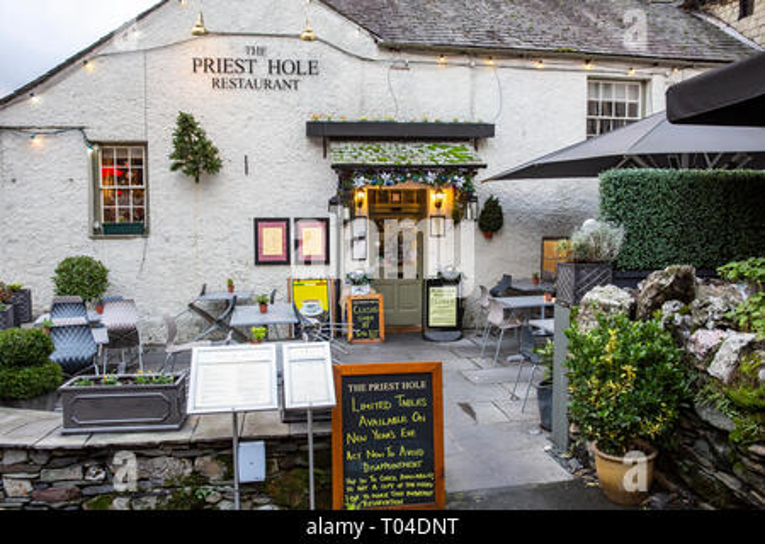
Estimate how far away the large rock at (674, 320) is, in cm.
414.5
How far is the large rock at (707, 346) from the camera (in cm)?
382.0
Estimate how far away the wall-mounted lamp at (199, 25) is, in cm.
813.7
